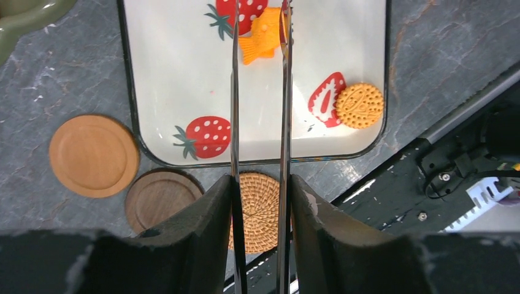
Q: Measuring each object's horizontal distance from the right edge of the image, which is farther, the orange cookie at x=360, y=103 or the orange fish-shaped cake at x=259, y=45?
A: the orange fish-shaped cake
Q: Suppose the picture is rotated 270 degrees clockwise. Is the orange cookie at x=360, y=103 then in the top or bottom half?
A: top
